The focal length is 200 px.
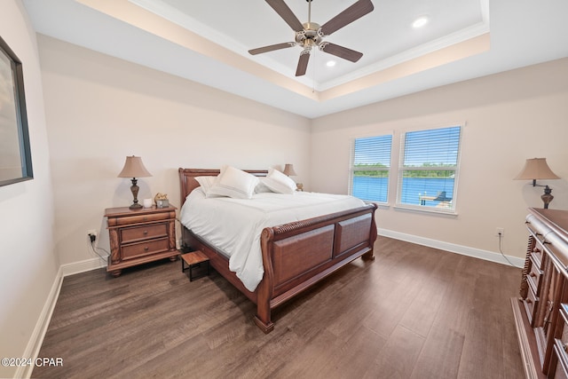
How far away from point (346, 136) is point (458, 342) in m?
3.81

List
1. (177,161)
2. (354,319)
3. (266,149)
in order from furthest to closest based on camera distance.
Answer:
1. (266,149)
2. (177,161)
3. (354,319)

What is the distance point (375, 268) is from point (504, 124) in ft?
8.79

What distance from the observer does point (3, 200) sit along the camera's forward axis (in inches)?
44.2

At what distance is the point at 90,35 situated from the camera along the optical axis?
2.14 metres

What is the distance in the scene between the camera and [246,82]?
10.6 feet

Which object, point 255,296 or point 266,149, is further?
point 266,149

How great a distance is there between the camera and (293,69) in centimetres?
346

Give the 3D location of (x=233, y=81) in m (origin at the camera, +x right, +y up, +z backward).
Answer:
(-0.79, 1.71, -3.17)

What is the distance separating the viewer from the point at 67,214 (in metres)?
2.37

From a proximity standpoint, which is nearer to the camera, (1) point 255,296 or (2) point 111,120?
(1) point 255,296

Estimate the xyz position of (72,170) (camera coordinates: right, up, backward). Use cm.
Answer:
(-249, 22, -237)

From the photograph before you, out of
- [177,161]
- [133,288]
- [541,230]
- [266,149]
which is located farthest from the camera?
[266,149]

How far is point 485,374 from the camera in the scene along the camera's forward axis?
129 centimetres

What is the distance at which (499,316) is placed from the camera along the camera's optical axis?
1787mm

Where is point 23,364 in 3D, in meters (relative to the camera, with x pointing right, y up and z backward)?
(-1.52, -1.02, -1.18)

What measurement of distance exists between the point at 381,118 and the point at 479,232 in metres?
2.49

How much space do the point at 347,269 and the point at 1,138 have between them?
3151mm

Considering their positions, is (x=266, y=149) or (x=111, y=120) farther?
(x=266, y=149)

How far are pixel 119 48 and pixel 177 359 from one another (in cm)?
322

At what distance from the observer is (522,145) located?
2.69 m

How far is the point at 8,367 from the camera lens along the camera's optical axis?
104 cm

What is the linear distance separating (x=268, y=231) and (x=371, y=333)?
1163 millimetres
